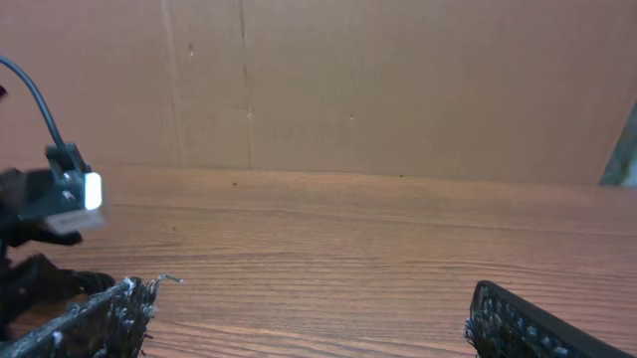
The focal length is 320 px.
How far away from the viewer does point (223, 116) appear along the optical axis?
0.621 m

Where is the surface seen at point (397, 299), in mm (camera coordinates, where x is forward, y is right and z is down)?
(341, 87, 130)

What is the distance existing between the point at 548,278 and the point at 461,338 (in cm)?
15.6

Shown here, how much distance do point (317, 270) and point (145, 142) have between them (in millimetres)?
480

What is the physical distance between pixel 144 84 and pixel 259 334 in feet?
1.719

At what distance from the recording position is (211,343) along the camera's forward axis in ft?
0.959

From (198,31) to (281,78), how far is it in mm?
164

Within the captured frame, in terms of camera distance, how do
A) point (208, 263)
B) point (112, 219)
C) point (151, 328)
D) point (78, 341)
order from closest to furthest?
1. point (78, 341)
2. point (151, 328)
3. point (208, 263)
4. point (112, 219)

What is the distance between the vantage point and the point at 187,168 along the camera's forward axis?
0.658 meters

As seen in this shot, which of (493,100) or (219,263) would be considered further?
(493,100)

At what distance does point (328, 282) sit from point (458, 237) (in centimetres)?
20.2

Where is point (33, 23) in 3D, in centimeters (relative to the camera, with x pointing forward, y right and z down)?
(58.4, -51.4, -28.1)

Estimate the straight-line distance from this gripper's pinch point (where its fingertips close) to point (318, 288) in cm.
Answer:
27.5

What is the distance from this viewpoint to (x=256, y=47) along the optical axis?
22.29 inches

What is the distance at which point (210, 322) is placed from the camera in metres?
0.313

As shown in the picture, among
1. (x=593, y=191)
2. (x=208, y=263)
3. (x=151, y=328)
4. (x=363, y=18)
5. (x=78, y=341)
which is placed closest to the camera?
(x=78, y=341)

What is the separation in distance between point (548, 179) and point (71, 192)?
0.730m

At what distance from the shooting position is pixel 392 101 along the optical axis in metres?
0.580

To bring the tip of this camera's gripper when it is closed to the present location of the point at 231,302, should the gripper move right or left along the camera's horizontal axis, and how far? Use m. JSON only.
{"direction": "left", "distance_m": 0.087}

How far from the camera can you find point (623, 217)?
49.6 centimetres

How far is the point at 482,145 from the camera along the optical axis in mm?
595

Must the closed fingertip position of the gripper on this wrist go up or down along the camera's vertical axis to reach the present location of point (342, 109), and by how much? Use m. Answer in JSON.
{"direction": "up", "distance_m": 0.159}

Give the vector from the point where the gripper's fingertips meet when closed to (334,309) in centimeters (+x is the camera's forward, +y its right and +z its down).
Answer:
(23.4, 2.0, 10.0)

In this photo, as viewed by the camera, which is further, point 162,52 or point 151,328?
point 162,52

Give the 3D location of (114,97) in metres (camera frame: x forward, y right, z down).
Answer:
(0.626, -0.392, -0.155)

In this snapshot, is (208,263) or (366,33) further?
(366,33)

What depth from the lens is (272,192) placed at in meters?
0.562
